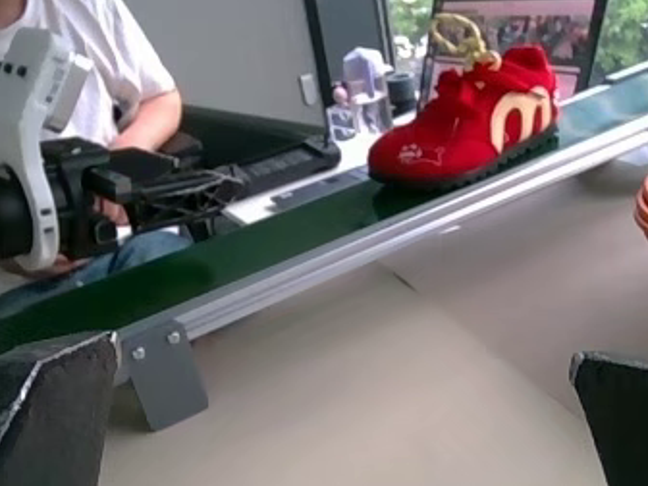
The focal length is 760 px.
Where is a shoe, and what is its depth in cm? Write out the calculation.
Pixel: (490, 114)
Opposite edges: (369, 173), (556, 80)
Size in the image = √((556 − 369)² + (173 − 80)²) = 209 px
Physical size ≈ 16.4 cm
Depth = focal length × physical size / size in the image = 760 × 16.4 / 209 = 59.6 cm
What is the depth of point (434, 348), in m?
0.48
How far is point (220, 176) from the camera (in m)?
0.49
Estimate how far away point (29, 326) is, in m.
0.45
